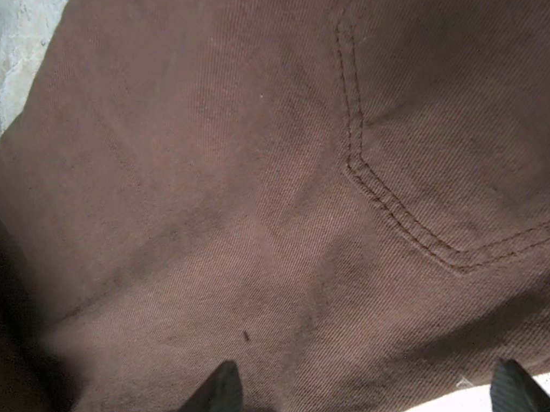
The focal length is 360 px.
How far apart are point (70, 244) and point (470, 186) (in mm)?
291

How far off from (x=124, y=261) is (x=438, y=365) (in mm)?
212

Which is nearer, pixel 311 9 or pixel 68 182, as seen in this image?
pixel 311 9

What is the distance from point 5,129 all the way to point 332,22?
1.004 ft

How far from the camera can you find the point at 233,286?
0.722 ft

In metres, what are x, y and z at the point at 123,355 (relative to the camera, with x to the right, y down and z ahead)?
(-0.104, 0.101, 0.310)

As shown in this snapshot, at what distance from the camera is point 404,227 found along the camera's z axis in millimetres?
137

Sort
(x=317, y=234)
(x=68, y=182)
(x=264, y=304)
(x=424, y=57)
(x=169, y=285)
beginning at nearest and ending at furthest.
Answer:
(x=424, y=57), (x=317, y=234), (x=264, y=304), (x=169, y=285), (x=68, y=182)

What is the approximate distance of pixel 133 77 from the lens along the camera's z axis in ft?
0.703

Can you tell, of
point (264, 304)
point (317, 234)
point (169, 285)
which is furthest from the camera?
point (169, 285)

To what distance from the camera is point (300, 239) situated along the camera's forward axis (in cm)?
17.7

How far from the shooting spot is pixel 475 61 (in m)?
0.108

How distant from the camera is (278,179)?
174mm

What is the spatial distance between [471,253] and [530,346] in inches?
1.39

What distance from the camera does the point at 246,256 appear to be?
204 mm

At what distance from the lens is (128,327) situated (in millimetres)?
288

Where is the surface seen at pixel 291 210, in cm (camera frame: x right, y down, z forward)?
(0.9, 0.2, 17.4)

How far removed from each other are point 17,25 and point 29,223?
137 mm

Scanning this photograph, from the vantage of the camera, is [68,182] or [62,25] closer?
[62,25]

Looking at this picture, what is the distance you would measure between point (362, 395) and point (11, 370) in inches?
12.39

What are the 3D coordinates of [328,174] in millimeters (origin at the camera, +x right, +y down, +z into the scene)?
(24, -13, 156)

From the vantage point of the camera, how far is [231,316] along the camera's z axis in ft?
0.755

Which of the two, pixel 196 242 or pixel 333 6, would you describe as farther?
pixel 196 242
